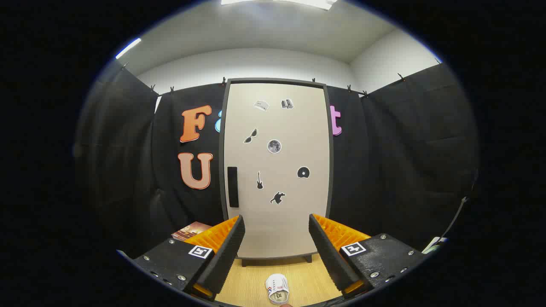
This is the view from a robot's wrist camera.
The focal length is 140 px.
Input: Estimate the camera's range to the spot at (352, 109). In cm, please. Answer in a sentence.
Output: The distance from the camera to the spot at (352, 109) is 103.4 cm.
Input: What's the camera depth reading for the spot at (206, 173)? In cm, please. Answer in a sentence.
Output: By my estimate, the spot at (206, 173) is 86.7 cm from the camera.
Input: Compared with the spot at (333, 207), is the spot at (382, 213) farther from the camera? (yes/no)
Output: no
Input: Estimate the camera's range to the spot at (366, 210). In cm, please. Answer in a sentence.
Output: Measured from the camera, the spot at (366, 210) is 88.7 cm away.
